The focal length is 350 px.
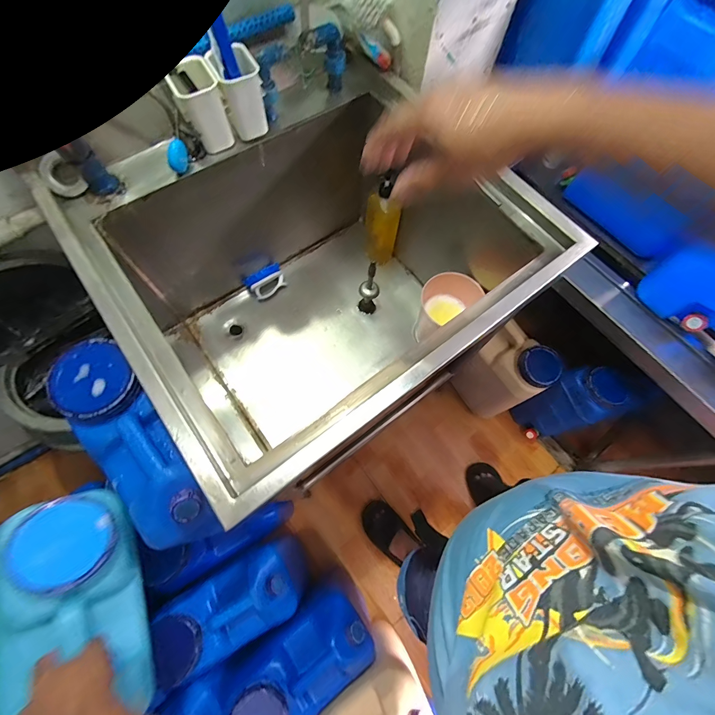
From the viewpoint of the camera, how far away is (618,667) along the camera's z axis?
186 millimetres

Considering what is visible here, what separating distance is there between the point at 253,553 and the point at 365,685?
39.1cm

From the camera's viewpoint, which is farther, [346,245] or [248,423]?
[346,245]

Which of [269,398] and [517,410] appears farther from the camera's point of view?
[517,410]

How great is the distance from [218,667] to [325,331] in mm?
870

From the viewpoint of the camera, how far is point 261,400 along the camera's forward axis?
0.911 meters

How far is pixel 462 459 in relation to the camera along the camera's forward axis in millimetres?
1363

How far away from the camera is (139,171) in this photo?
2.143 feet

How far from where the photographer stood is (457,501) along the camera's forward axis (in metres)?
1.319

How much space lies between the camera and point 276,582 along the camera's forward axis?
808mm

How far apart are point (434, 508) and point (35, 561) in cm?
114.6

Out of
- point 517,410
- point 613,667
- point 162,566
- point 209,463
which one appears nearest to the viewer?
point 613,667

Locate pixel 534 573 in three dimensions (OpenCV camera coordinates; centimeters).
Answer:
(14.5, 17.7, 28.6)

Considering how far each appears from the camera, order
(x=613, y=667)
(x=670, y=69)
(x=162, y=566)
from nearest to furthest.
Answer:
(x=613, y=667), (x=670, y=69), (x=162, y=566)

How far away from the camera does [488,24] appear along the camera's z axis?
737 mm

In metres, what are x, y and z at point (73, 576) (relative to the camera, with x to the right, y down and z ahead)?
(-0.388, 0.299, 0.479)

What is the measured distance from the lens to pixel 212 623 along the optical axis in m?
0.799

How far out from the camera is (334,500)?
1.270 m

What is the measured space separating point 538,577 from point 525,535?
0.043m

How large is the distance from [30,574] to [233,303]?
72.2 centimetres

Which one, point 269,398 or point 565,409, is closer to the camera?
point 269,398

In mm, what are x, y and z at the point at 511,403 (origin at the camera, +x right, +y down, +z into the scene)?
(506, 152, 1147)

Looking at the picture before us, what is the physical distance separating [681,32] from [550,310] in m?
1.098
